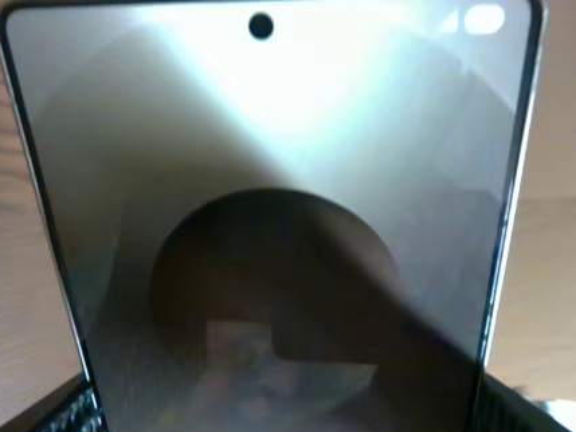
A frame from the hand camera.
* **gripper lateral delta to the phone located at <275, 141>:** 0.1 inches left.
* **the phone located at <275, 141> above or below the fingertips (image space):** Above.
